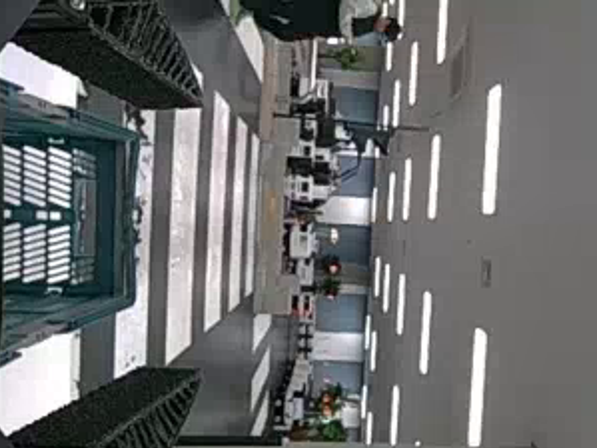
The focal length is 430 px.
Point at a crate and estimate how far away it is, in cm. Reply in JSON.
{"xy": [70, 155], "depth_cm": 48.5}
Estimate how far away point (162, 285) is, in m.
2.96
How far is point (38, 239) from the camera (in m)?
0.48
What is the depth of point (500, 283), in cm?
398.6
